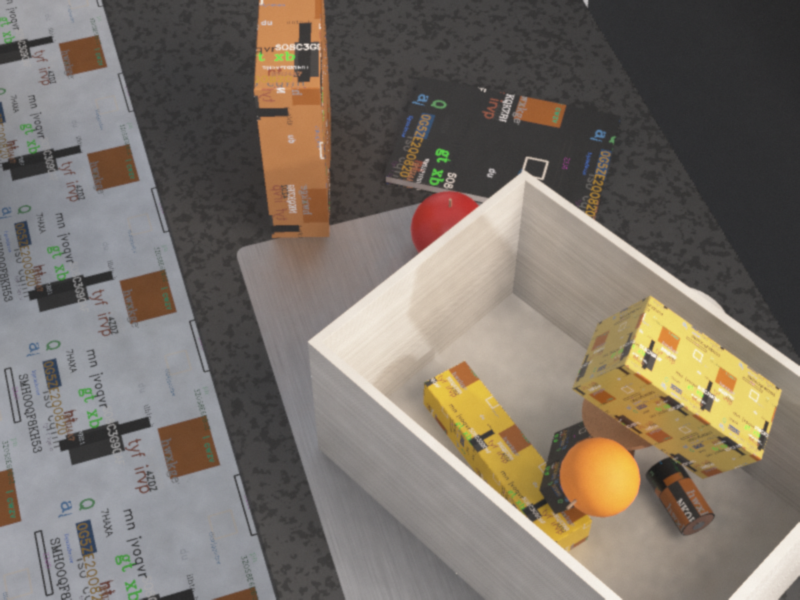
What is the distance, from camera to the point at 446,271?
3.839ft

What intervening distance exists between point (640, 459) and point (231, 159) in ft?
1.763

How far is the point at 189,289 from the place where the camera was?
1.319 m

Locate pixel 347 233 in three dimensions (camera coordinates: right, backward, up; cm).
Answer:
(-5.3, -136.0, 6.8)

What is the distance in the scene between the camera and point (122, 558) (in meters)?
2.165

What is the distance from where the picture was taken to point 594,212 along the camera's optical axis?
136.2 centimetres

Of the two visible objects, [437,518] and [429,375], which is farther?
[429,375]

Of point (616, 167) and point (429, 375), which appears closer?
point (429, 375)

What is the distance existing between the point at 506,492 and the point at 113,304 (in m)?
1.467

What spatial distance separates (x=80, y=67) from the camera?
283.1 cm

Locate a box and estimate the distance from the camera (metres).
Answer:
(294,115), 1.214 metres

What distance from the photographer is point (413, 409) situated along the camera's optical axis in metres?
1.233

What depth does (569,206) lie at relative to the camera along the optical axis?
1.159 metres

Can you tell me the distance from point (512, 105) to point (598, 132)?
0.098 m

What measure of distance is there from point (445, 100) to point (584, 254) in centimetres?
34.8

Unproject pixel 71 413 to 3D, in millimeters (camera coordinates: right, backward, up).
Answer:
(-571, -2327, -197)

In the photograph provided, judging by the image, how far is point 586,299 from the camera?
1.219 meters
